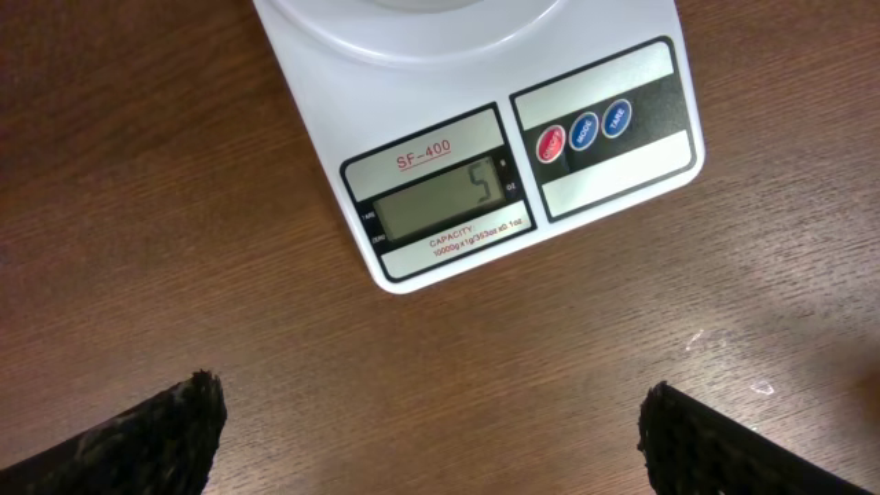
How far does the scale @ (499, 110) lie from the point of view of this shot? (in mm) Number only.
179

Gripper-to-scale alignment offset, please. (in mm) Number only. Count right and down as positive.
[24, -43]

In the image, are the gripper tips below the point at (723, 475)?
no

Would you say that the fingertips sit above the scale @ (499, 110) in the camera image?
no

